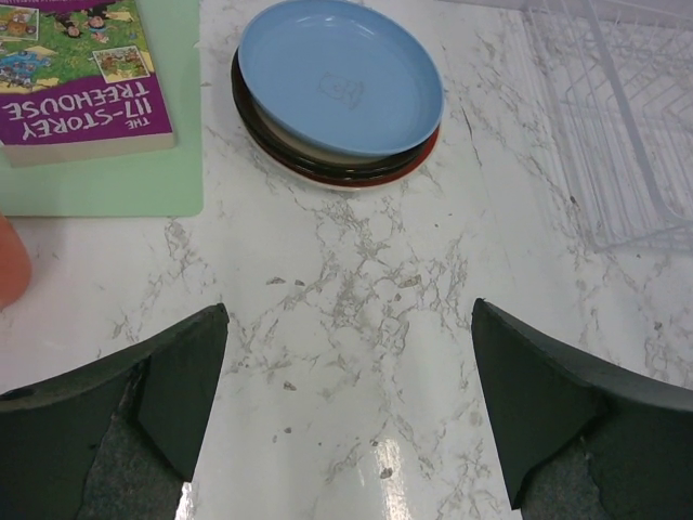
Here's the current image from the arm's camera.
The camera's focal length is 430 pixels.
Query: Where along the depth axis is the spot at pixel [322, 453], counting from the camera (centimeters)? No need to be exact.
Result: 33 cm.
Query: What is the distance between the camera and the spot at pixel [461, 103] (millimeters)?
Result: 515 mm.
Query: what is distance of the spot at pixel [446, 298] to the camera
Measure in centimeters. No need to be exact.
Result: 41 cm.
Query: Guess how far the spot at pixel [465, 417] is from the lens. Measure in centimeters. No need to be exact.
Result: 37 cm.
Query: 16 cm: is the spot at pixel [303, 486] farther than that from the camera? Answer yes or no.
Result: Yes.
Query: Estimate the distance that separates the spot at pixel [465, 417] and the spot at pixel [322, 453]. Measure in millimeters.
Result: 128 mm.
